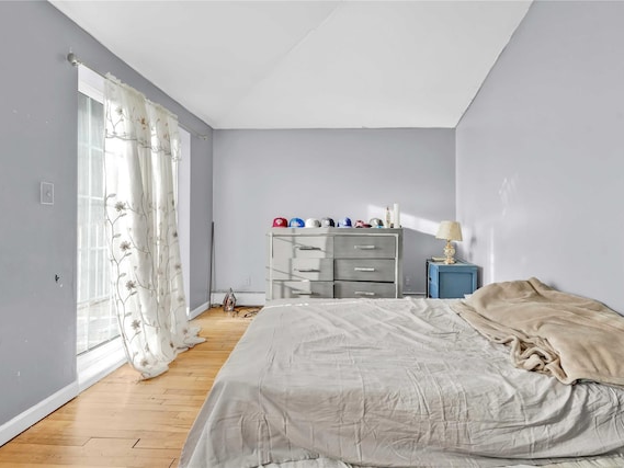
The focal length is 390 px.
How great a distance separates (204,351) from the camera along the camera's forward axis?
10.8 ft

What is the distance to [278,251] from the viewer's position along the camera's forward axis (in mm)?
4247

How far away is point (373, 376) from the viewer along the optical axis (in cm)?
132

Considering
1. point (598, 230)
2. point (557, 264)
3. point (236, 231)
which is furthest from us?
point (236, 231)

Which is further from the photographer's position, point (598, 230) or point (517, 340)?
point (598, 230)

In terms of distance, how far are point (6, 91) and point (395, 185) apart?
3.73m

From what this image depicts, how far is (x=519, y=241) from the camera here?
286 cm

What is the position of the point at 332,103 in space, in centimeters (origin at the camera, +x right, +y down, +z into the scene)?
(23, -142, 427)

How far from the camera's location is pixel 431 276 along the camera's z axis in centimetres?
403

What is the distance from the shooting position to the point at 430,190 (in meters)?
4.70

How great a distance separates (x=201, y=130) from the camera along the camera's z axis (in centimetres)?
456

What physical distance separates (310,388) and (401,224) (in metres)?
3.72

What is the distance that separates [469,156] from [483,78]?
80 centimetres

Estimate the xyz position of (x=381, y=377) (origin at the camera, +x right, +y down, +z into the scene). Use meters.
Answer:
(0.23, 0.48, 1.31)

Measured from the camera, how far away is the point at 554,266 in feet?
7.75

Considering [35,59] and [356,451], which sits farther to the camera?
[35,59]

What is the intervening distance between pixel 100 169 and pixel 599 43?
330cm

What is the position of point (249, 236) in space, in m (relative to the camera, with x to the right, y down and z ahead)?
(-0.77, 0.03, 4.89)

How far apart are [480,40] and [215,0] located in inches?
83.4

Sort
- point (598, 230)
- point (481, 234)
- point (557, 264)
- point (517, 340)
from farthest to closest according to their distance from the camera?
1. point (481, 234)
2. point (557, 264)
3. point (598, 230)
4. point (517, 340)

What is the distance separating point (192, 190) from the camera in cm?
437

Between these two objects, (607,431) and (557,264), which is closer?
(607,431)

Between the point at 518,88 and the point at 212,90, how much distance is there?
2.66m
